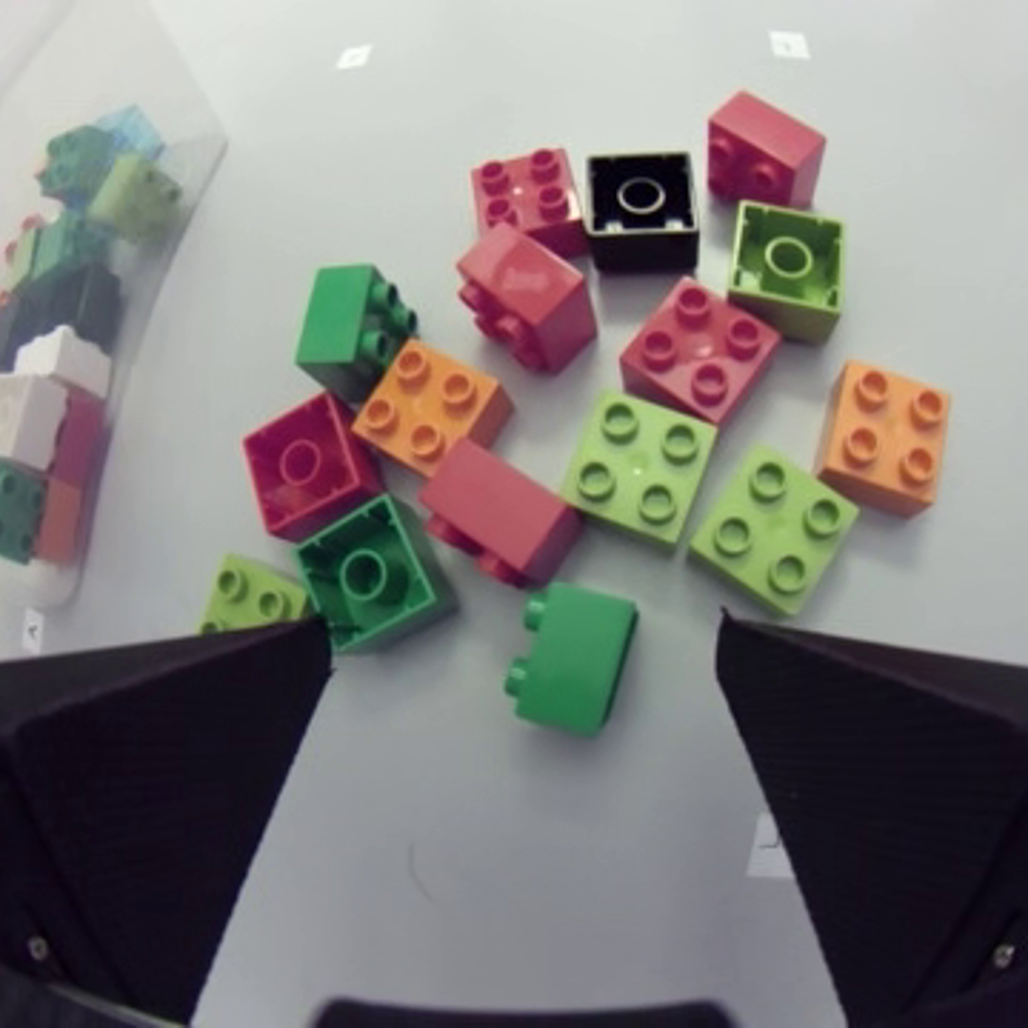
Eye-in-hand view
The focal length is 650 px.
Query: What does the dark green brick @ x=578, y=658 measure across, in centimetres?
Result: 2.1 centimetres
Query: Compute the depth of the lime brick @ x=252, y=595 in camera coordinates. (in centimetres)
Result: 16.9 centimetres
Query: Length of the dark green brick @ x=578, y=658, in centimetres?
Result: 3.2 centimetres
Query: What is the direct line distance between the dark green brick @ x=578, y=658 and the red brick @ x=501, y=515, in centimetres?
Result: 3.7 centimetres
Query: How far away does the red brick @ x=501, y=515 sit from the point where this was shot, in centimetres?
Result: 14.8 centimetres
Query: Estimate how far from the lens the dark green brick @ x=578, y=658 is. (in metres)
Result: 0.135 metres
